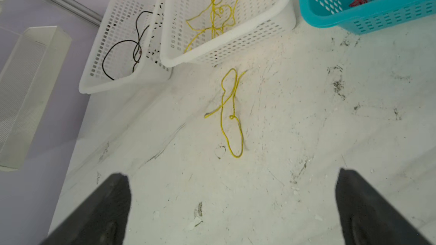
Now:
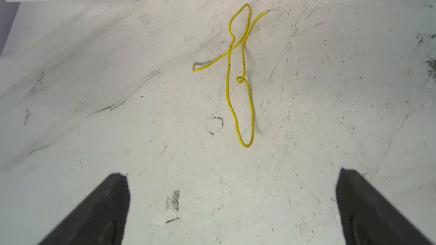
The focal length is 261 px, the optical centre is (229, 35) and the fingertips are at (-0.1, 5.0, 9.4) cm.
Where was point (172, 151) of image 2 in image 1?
[195, 176]
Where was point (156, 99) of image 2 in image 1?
[184, 143]
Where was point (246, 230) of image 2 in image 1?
[244, 217]
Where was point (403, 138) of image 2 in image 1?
[325, 133]
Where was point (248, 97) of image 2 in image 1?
[238, 129]
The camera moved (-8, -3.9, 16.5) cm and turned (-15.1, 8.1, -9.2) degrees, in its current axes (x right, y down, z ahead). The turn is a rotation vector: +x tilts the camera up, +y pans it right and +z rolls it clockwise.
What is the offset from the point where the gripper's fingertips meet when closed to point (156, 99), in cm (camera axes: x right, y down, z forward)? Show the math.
Same point in image 1: (184, 143)
Lens distortion: small, but non-square pixels can throw off triangulation
Depth ≈ 33.6 cm
Right of the camera ≈ -9.4 cm
Down from the camera ≈ 7.7 cm
From the fingertips = (right, down, depth) - fingertips = (-9.4, 7.7, 33.6) - (-0.1, 5.0, 9.4) = (-9.3, 2.7, 24.2) cm
Between the fingers? no
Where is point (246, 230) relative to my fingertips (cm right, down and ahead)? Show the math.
Same point in image 1: (244, 217)
Lens distortion: small
Corrected for the turn = (244, 217) rotated by (15.1, -8.1, 9.2) degrees = (187, 127)
Shift in y = 127 - 230 = -103 px
Pixels from centre = 127 - 35 = 92 px
Depth = (focal length · move down - pixels from centre · move ahead) / shift = (261 · (-3.9) - 92 · 16.5) / (-103) = (-1017.9 - 1518) / (-103) = -2535.9 / (-103) = 24.6 cm
Right of the camera ≈ 1.7 cm
Down from the camera ≈ 17.2 cm
From the fingertips = (right, down, depth) - fingertips = (1.7, 17.2, 24.6) - (-0.1, 5.0, 9.4) = (1.8, 12.2, 15.2) cm
Between the fingers? no
